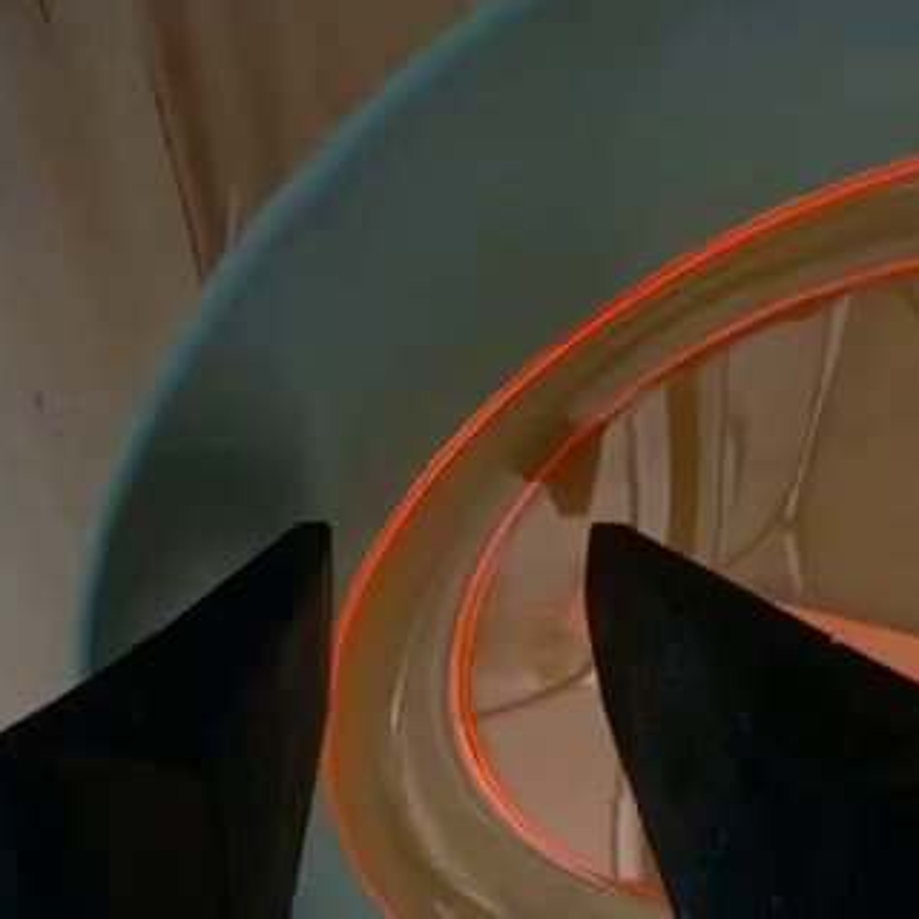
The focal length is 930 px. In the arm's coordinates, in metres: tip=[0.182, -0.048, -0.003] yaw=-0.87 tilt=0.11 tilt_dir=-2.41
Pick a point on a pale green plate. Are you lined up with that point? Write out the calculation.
Pale green plate: at (328, 262)
Where the gripper would land: (467, 498)
Gap right in the picture ≈ -0.016 m
Gap up in the picture ≈ 0.033 m
Picture right, in the arm's axes = (cos(yaw), sin(yaw)) = (cos(-0.87), sin(-0.87)) = (0.645, -0.764)
Picture up, in the arm's axes = (-sin(yaw), cos(yaw)) = (0.764, 0.645)
Move = gap right × picture right + gap up × picture up = -0.016 × (0.645, -0.764) + 0.033 × (0.764, 0.645) = (0.015, 0.034) m
Goal = tip + move = (0.182, -0.048) + (0.015, 0.034) = (0.197, -0.014) m
Length of the move = √(0.015² + 0.034²) = 0.037 m
Lined up (within 0.02 m)? 0.037 ≥ 0.02, so no
